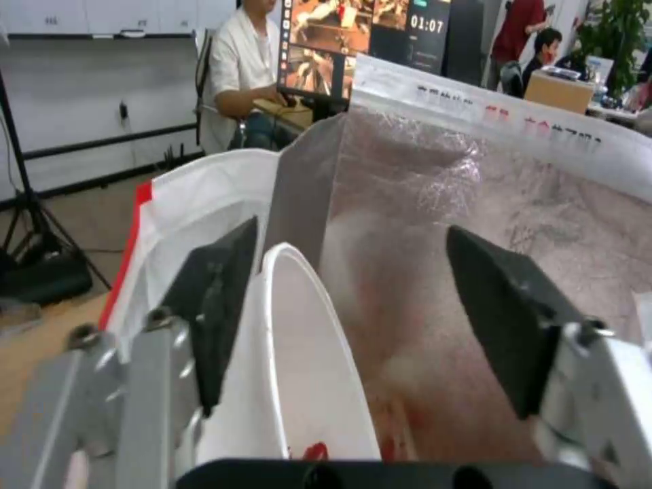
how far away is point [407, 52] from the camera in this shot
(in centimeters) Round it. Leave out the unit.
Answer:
124
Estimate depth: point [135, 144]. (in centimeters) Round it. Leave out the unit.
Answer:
264
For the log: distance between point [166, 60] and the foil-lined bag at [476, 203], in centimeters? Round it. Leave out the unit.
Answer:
296
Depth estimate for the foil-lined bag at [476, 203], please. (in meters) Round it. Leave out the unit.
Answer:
0.28
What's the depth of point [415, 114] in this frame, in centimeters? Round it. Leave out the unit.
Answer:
29
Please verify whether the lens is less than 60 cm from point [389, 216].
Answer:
Yes
